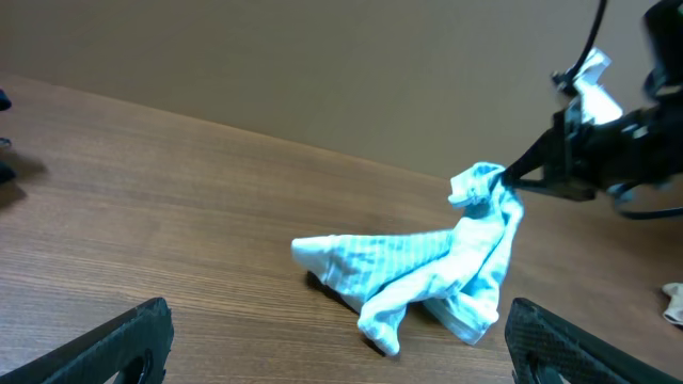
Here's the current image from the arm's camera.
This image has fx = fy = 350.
Q1. Is the garment at (440, 268) left or right of the gripper, and by how much?
A1. Roughly 9.1 cm to the right.

Q2. Along the approach axis only, how far from the fingertips to the garment at (440, 268)?
A2. About 18.8 cm, forward only.

